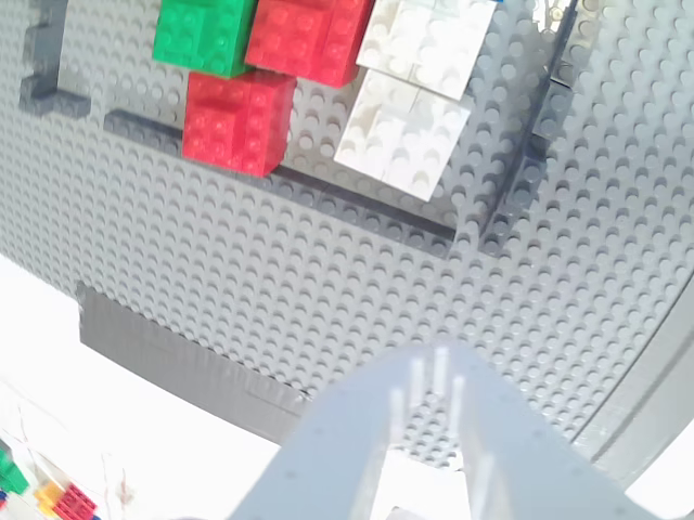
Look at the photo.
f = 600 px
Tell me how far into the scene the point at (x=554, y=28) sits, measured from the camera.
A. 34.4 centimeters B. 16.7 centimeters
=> B
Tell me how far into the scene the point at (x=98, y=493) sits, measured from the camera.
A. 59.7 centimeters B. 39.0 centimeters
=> B
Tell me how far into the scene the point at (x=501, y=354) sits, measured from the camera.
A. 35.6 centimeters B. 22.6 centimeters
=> B
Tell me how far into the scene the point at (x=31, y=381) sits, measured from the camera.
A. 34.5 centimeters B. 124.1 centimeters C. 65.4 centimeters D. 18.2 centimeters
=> A
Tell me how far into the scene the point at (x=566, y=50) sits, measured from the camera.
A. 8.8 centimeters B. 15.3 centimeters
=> B
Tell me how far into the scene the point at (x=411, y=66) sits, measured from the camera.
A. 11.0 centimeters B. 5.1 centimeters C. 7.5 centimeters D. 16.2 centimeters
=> D
